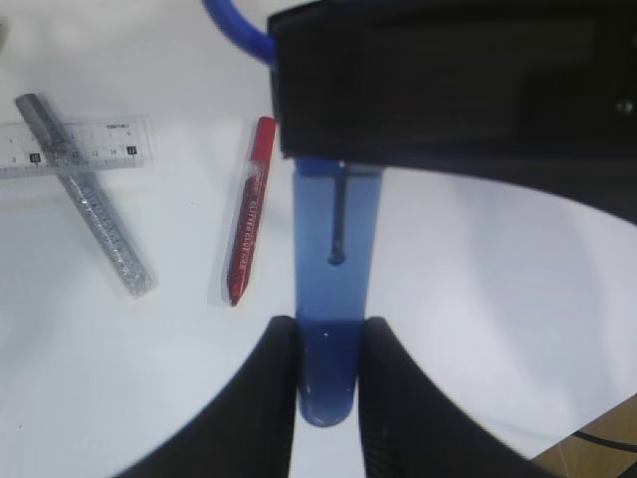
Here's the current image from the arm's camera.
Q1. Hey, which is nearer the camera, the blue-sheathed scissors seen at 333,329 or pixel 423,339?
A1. Should be the blue-sheathed scissors seen at 333,329.

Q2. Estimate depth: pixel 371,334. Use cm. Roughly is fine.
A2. About 11 centimeters from the camera.

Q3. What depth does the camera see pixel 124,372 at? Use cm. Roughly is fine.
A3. 28 centimeters or so.

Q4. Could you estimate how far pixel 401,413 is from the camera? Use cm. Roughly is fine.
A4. It's 8 centimeters away.

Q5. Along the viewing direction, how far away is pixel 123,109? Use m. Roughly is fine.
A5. Maybe 0.31 meters.

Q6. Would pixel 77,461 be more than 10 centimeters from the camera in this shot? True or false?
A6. True

